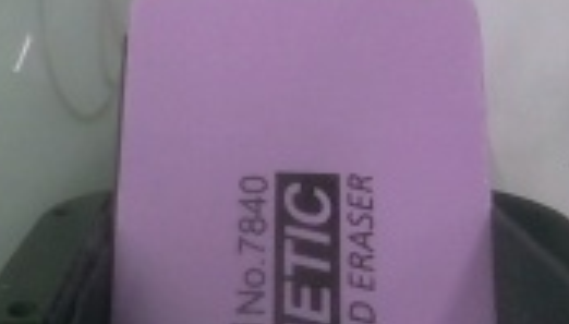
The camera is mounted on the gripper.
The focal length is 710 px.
Using depth, how far is the point at (407, 253) from the point at (325, 266)? I need it in m. No need to be exact. Leave out the unit.
Answer: 0.01
Now find how far the point at (1, 319) is from the point at (364, 276). I need it in m. No need to be exact. Leave out the unit.
Answer: 0.04
Is the gap between the camera and the point at (1, 319) smaller than 0.1 metres? Write 1 for yes and 0 for no.
Answer: 1
What's the camera depth reading for the point at (371, 243)? I need it in m. No need to be exact. Leave out the unit.
Answer: 0.08
Could you work out the distance between the point at (443, 256) and the point at (204, 296)? I need it in m. No need to be exact. Leave out the unit.
Answer: 0.03
Depth reading at the point at (204, 296)? I need it in m. No need to be exact. Leave out the unit.
Answer: 0.08
Camera-to-point at (443, 256) range? I need it in m. No need to be exact. Leave out the unit.
Answer: 0.08
